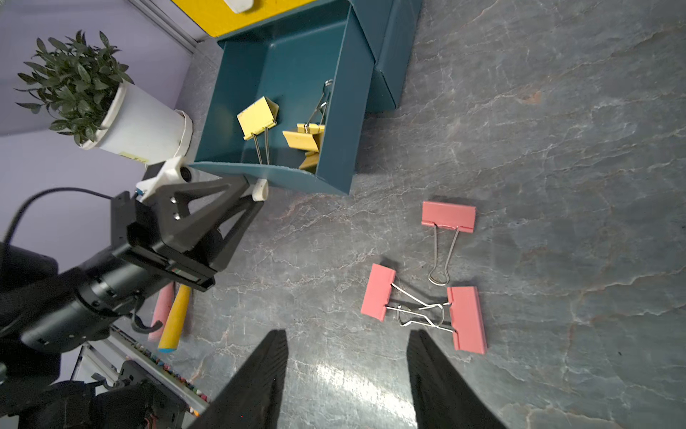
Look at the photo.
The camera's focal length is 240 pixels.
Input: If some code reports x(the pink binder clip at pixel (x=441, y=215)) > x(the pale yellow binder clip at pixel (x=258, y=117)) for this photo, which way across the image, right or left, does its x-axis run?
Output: right
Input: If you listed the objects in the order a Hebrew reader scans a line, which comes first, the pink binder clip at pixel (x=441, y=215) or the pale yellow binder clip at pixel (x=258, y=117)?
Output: the pink binder clip
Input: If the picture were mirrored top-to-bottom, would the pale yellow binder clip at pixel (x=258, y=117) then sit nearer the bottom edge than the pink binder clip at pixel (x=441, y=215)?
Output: yes
